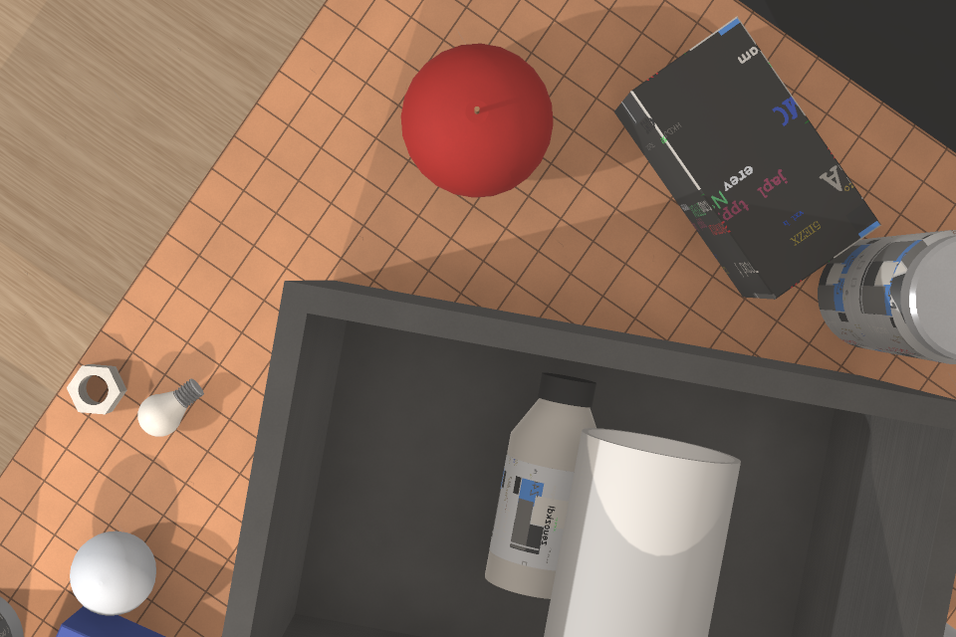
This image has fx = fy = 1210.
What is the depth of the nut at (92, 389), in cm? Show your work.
Real span ~ 3.2 cm
Endpoints: (67, 389), (125, 389)
Apparent span = 125 - 67 = 58 px
Depth = focal length * real span / apparent span = 1210 * 3.2 / 58 = 66.8 cm
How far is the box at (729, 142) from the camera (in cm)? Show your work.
Real span ~ 12.5 cm
Endpoints: (673, 61), (818, 269)
Apparent span = sqrt((818 - 673)**2 + (269 - 61)**2) = 254 px
Depth = focal length * real span / apparent span = 1210 * 12.5 / 254 = 59.5 cm
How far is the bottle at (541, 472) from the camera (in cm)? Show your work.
Real span ~ 11.5 cm
Endpoints: (510, 590), (567, 376)
Apparent span = sqrt((567 - 510)**2 + (590 - 376)**2) = 221 px
Depth = focal length * real span / apparent span = 1210 * 11.5 / 221 = 63.0 cm
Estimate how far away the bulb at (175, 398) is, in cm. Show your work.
Real span ~ 3.8 cm
Endpoints: (144, 430), (194, 380)
Apparent span = sqrt((194 - 144)**2 + (430 - 380)**2) = 71 px
Depth = focal length * real span / apparent span = 1210 * 3.8 / 71 = 64.8 cm
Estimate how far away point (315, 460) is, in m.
0.643
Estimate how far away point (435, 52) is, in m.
0.673
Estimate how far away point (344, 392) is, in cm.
67.6
